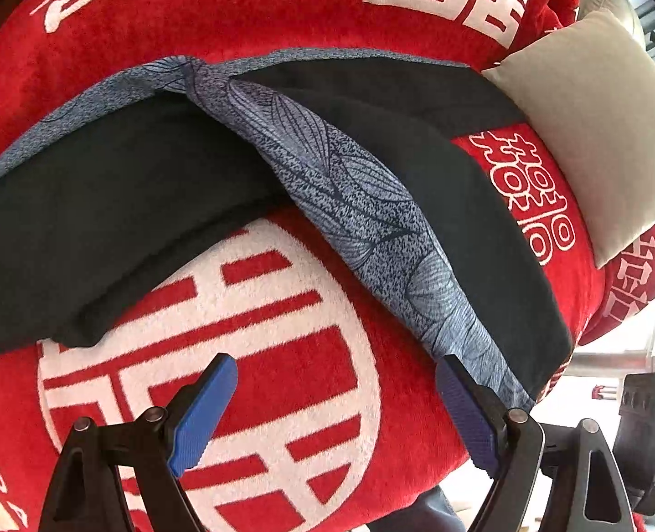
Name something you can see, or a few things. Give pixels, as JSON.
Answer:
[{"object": "pillow", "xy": [607, 123]}]

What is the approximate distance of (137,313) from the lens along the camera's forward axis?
0.134 meters

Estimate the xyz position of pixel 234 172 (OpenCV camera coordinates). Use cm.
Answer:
(-5.5, -5.6, 15.6)

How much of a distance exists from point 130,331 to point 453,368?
16.4 cm

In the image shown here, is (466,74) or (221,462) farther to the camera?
(466,74)

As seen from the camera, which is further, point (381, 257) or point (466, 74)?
point (466, 74)

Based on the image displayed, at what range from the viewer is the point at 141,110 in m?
0.157

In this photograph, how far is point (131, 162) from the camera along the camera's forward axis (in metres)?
0.146

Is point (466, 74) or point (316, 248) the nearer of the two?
point (316, 248)

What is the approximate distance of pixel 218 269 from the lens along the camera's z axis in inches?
5.98

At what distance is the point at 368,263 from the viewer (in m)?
0.150

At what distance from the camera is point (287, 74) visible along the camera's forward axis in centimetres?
21.1

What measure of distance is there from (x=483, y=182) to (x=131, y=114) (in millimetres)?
280

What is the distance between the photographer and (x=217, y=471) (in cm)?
11.8

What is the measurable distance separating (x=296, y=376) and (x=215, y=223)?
9.7cm

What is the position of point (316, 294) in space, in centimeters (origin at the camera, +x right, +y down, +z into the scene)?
(-0.6, 1.6, 16.1)

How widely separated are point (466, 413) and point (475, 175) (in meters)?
0.181

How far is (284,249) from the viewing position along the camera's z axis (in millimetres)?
164
